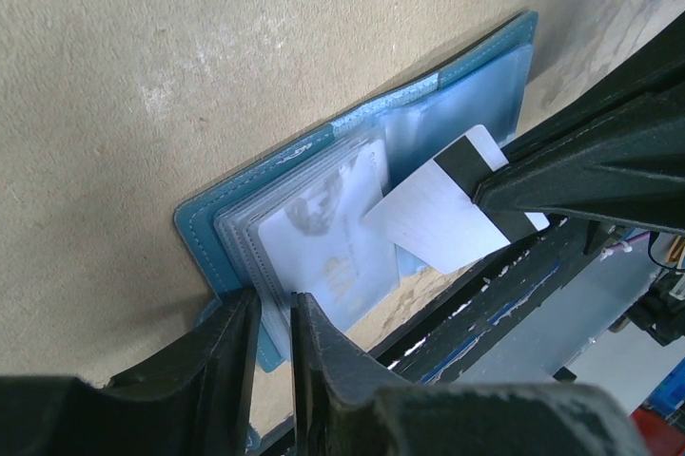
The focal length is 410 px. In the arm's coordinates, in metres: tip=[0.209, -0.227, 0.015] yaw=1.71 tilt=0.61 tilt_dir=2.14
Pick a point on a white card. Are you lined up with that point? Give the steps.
White card: pixel (437, 214)
Where the gripper would land if lowered straight down: (273, 297)
Gap right in the image ≈ 0.071 m
Gap up in the image ≈ 0.017 m
Image right, in the arm's axes = (cos(yaw), sin(yaw)) = (cos(1.71), sin(1.71)) = (-0.139, 0.990)
Image up, in the arm's axes = (-sin(yaw), cos(yaw)) = (-0.990, -0.139)
Move = gap right × image right + gap up × image up = 0.071 × (-0.139, 0.990) + 0.017 × (-0.990, -0.139) = (-0.027, 0.068) m
Target = tip + move = (0.209, -0.227) + (-0.027, 0.068) = (0.182, -0.159) m
Distance to move = √((-0.027)² + 0.068²) = 0.073 m
Lined up (within 0.02 m)? 0.073 ≥ 0.02, so no
